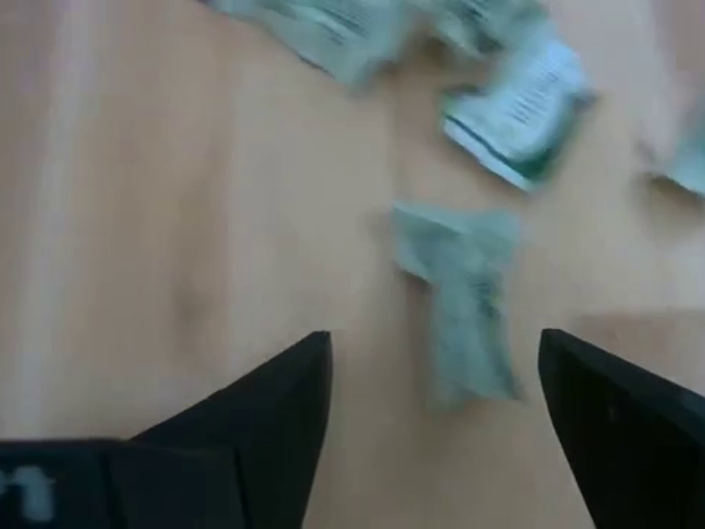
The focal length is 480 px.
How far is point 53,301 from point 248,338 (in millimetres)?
45

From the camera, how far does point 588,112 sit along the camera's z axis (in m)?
0.139

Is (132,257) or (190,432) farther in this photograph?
(132,257)

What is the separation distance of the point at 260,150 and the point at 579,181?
0.295 ft

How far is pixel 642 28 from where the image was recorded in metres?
0.149

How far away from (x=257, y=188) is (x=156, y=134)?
30 millimetres

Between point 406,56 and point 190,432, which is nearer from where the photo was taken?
point 190,432

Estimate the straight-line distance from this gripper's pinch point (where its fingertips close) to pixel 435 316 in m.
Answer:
0.013

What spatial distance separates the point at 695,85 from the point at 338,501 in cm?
16.4

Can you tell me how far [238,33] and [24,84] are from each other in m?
0.056

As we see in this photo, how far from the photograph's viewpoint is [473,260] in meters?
0.123

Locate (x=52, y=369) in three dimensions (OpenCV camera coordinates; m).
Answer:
(-0.066, 0.023, 0.111)

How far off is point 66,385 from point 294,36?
10.6 cm

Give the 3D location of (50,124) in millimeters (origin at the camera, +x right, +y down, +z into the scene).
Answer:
(-76, -35, 127)

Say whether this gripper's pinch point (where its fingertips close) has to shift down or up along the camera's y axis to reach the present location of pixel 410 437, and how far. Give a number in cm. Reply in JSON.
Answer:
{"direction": "down", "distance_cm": 2.0}

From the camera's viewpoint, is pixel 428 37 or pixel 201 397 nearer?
pixel 201 397

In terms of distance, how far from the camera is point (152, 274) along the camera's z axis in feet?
0.387

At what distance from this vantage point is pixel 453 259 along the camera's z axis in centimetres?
12.3

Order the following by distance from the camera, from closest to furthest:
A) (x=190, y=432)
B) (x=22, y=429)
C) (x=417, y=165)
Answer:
(x=190, y=432), (x=22, y=429), (x=417, y=165)

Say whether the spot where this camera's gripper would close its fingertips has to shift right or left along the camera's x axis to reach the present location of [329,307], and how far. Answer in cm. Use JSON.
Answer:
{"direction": "left", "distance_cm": 2.6}

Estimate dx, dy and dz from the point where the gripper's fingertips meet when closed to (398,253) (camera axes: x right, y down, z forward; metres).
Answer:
(-0.008, -0.023, 0.015)

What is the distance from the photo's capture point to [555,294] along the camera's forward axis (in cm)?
12.2

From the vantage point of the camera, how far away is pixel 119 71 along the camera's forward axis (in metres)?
0.132

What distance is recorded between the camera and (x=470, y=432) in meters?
0.112

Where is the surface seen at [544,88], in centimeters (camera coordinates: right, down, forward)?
(5.4, -4.9, 12.9)

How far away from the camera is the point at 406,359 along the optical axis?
4.56 inches

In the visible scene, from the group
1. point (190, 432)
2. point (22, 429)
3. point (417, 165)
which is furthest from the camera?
point (417, 165)
